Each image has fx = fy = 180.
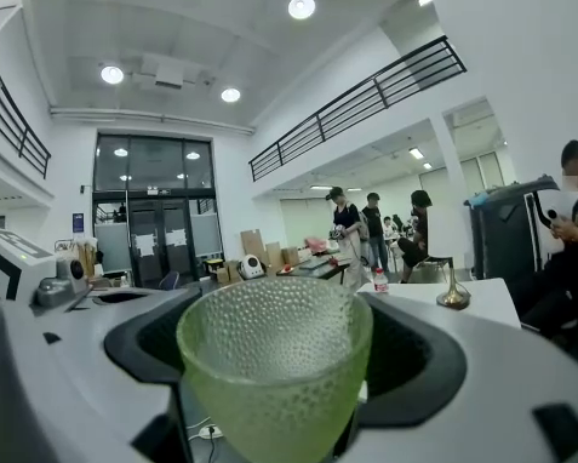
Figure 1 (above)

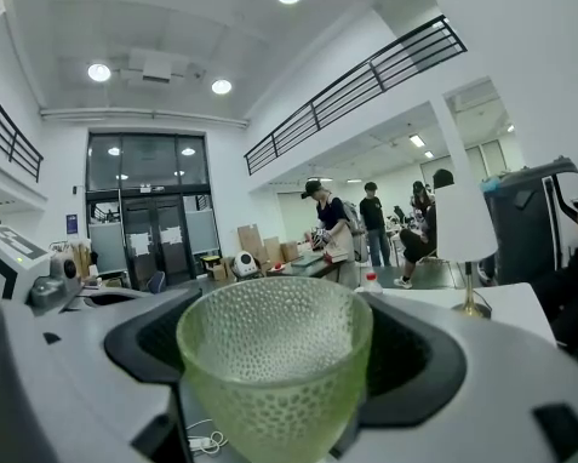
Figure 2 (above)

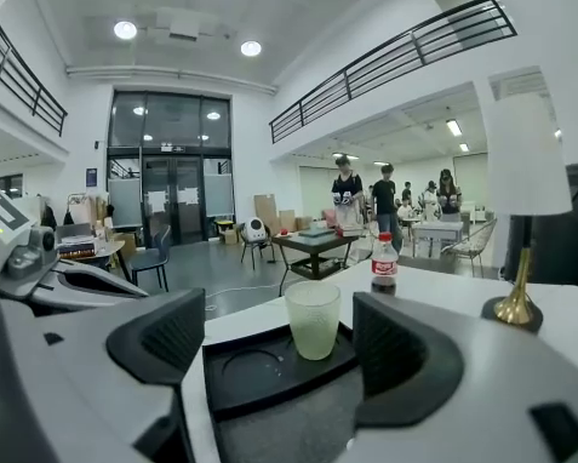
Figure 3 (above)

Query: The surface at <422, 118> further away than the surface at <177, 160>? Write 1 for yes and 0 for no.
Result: 0
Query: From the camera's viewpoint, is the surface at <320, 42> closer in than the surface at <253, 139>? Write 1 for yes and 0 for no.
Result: 1
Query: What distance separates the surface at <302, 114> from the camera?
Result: Approx. 13.1 ft.
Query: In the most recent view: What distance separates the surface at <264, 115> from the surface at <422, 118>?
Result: Approx. 14.5 ft.
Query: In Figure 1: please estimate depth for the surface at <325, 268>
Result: Approx. 6.3 ft.
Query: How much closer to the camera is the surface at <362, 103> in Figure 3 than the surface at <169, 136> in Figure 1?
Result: 5.7 ft.
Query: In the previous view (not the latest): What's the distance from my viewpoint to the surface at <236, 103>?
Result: Approx. 15.9 ft.
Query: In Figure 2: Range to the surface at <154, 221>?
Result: Approx. 13.5 ft.
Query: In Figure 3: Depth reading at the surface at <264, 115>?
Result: Approx. 16.7 ft.
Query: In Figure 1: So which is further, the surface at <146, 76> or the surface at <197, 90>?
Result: The surface at <197, 90>.
